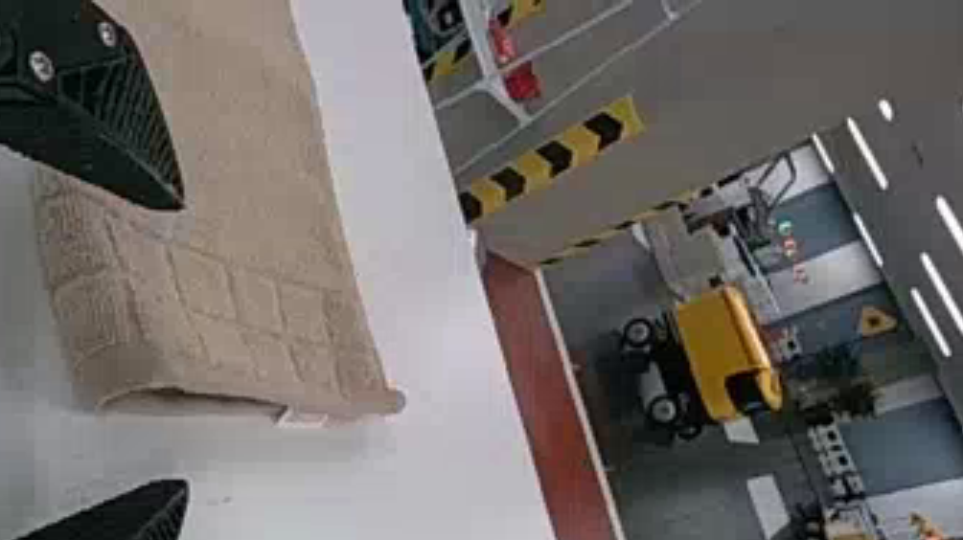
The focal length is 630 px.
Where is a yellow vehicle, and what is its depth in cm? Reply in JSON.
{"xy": [737, 380], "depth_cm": 357.7}
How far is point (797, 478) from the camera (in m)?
9.209
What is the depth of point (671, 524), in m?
3.519
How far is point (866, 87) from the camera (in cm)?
218.5
